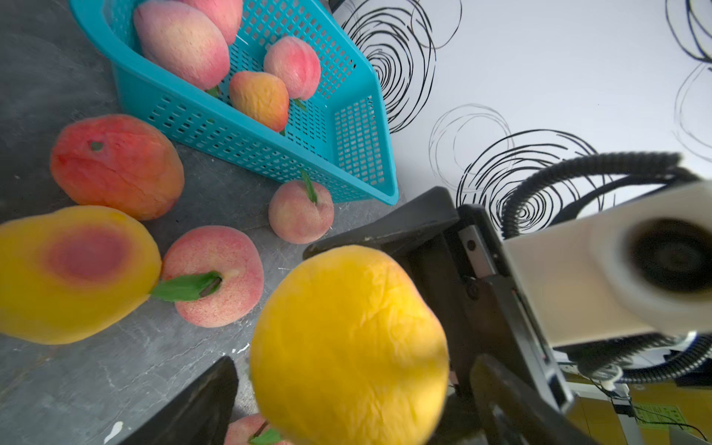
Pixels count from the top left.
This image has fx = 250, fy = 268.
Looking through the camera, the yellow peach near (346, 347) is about 3.0 in away.
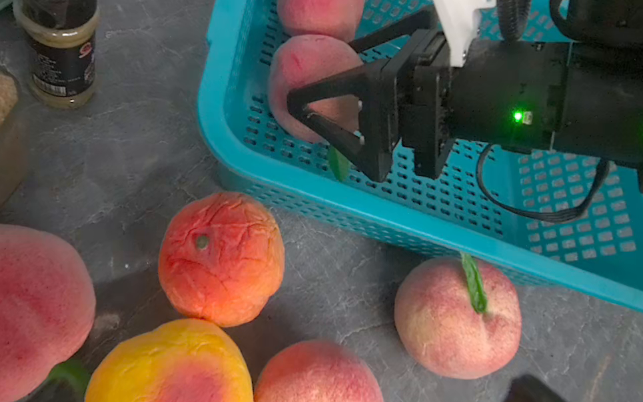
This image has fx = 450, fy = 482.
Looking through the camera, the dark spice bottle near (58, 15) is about 7.7 in away.
